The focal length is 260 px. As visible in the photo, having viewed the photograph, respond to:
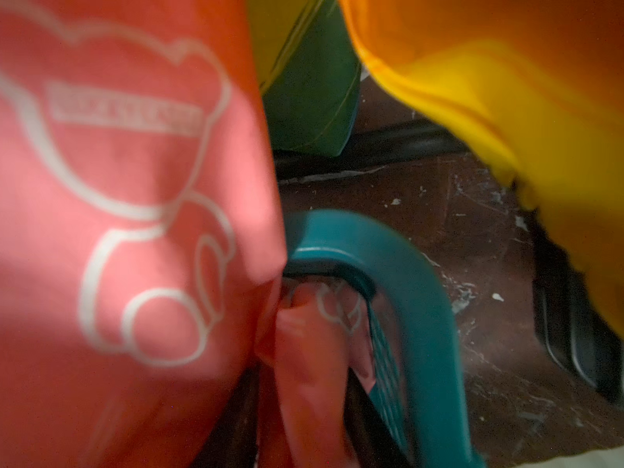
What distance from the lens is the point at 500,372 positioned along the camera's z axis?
6.23 inches

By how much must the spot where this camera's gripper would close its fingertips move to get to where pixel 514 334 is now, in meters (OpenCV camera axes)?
(0.118, 0.003, 0.060)

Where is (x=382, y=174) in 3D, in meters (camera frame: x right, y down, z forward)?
(0.045, -0.037, 0.174)

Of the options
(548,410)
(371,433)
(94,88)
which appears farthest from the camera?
(548,410)

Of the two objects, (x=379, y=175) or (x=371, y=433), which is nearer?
(x=371, y=433)

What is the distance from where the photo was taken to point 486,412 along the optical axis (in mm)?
161

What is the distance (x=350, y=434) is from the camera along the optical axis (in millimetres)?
75

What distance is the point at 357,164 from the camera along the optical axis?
0.178m

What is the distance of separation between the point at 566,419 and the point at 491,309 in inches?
2.41

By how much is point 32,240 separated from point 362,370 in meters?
0.113

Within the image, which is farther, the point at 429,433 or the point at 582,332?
the point at 582,332

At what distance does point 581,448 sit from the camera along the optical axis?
0.488 ft

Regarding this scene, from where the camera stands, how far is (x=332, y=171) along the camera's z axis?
184 millimetres

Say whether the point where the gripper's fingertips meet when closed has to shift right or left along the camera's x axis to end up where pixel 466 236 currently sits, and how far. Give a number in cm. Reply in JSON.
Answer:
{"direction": "right", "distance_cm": 9.6}

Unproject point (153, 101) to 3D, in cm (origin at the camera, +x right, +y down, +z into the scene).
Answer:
(-2.9, -2.2, 4.5)

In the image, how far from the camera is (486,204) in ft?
0.515

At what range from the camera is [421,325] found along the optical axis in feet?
0.238

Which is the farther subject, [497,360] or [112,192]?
[497,360]

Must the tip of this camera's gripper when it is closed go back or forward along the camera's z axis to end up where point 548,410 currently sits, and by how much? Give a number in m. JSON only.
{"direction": "forward", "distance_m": 0.056}

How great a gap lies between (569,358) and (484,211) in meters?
0.074

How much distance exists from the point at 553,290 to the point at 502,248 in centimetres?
2.8

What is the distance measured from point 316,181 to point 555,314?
0.146 metres

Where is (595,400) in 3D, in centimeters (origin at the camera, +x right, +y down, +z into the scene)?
(14.5, 8.0, 14.6)

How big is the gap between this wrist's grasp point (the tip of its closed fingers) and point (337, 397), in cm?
2.8

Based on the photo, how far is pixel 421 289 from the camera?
0.239 ft

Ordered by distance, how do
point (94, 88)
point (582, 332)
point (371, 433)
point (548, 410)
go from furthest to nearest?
1. point (548, 410)
2. point (582, 332)
3. point (371, 433)
4. point (94, 88)

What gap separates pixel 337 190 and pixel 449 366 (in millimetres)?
129
